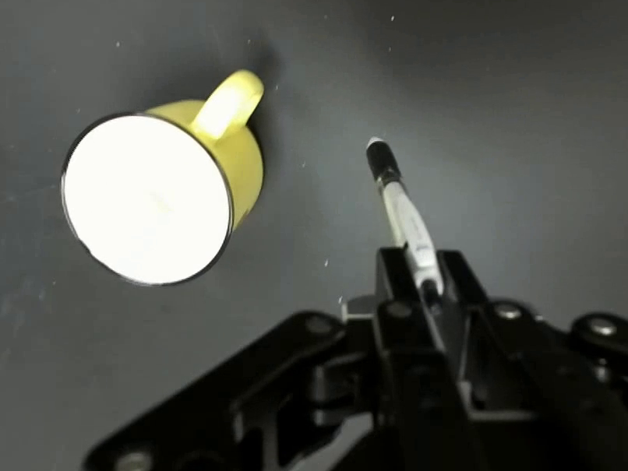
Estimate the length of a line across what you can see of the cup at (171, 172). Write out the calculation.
Real span ≈ 8.9 cm
Endpoints: (149, 109), (206, 270)
Apparent span = sqrt((206 - 149)^2 + (270 - 109)^2) = 171 px
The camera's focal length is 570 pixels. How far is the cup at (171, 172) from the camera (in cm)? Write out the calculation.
Depth = focal length * real span / apparent span = 570 * 8.9 / 171 = 29.7 cm
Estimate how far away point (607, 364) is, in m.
0.115
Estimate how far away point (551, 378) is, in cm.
9.7
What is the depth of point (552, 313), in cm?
37.9
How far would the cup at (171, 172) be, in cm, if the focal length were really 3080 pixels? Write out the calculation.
Depth = focal length * real span / apparent span = 3080 * 8.9 / 171 = 160.3 cm
